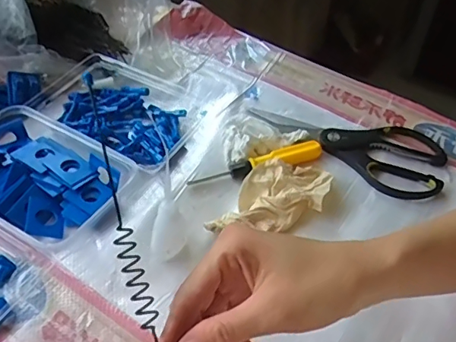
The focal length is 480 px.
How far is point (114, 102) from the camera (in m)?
0.516
